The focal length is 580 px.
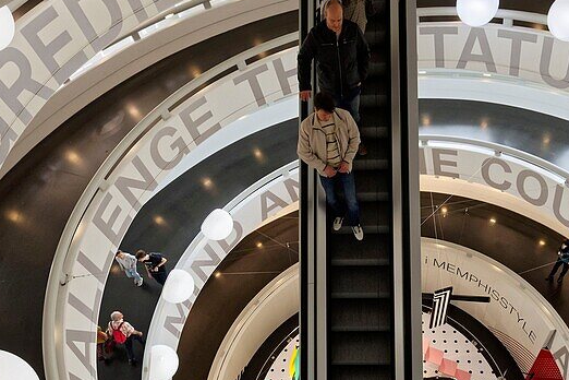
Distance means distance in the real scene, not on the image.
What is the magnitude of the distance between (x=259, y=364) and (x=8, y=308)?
8.64 metres

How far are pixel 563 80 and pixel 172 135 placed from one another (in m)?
6.96

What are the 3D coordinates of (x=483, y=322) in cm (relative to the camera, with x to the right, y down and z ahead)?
(542, 359, 1484)

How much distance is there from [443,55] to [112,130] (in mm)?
6048

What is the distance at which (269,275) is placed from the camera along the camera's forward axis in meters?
13.5

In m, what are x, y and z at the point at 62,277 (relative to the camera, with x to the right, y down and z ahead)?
(-2.31, 0.95, 6.38)

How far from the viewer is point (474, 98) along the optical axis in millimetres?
12265

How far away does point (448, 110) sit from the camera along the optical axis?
40.1 feet

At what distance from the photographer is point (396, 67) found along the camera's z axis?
4505 millimetres

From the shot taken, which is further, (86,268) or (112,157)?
(86,268)

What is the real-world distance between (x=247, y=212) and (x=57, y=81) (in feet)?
14.5

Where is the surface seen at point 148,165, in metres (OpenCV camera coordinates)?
(-2.18, -0.37, 9.93)

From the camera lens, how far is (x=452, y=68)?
10987 mm

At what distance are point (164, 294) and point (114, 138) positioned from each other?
2608mm

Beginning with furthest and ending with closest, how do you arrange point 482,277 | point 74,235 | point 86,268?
point 482,277 → point 86,268 → point 74,235

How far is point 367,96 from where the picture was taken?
472 cm

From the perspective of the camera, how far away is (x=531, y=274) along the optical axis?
12.1 meters

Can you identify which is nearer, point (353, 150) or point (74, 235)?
point (353, 150)

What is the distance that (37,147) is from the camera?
9.68 meters

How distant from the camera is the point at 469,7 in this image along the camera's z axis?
8422 millimetres

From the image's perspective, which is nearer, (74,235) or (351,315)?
(351,315)

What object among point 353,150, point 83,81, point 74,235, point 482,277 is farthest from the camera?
point 482,277

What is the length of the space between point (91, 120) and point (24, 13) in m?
2.25
